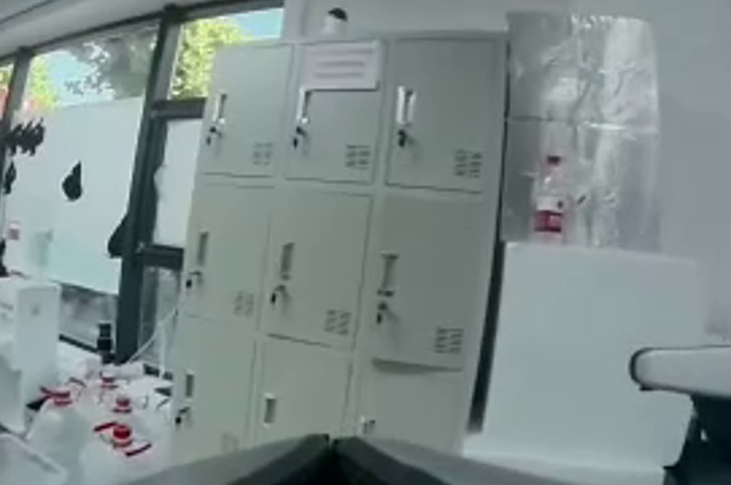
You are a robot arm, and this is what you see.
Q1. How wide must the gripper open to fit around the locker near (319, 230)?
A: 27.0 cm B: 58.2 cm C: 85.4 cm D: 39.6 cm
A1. A

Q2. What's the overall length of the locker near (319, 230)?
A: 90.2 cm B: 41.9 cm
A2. B

